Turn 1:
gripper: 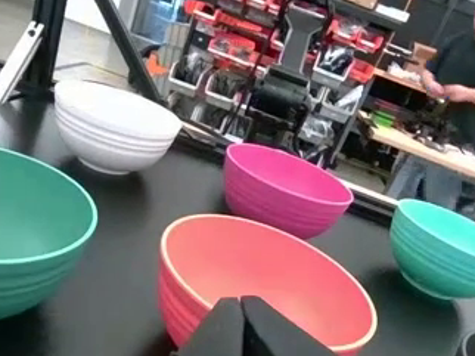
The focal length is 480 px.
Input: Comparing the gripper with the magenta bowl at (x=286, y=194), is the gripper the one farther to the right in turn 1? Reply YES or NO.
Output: NO
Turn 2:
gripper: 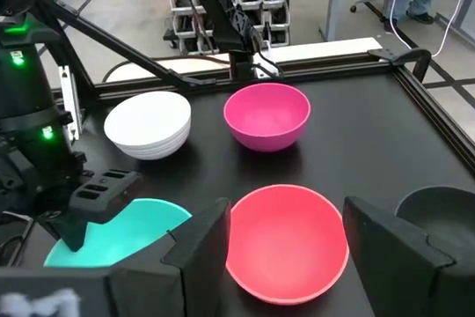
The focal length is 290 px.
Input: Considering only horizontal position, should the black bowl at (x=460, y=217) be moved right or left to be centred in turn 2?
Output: left
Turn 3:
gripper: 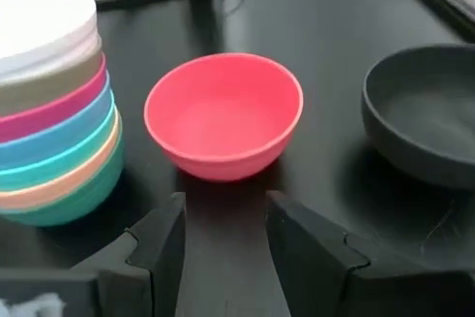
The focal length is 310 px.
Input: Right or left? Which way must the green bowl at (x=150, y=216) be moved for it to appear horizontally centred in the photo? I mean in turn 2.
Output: right
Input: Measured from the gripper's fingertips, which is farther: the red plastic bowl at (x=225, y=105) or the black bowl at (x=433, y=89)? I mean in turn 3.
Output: black bowl
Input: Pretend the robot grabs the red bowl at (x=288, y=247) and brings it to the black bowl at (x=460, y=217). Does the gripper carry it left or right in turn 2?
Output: right
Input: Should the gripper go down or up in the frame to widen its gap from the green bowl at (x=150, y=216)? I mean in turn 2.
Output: up
